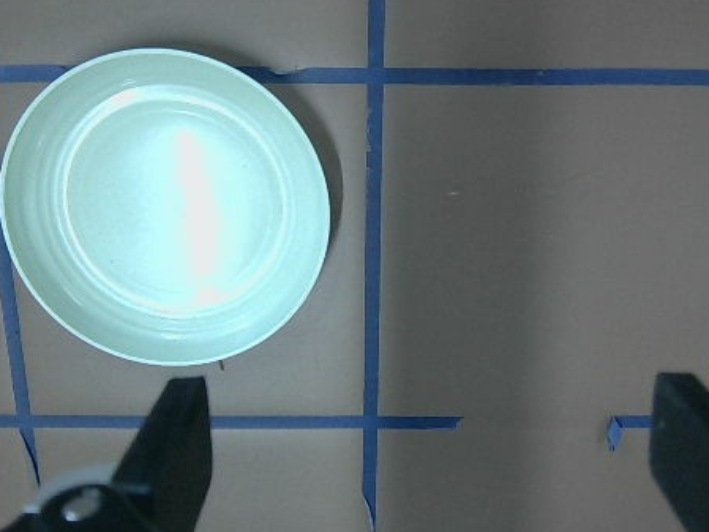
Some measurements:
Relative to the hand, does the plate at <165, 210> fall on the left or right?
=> Left
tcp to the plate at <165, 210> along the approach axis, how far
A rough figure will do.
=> Approx. 12 inches
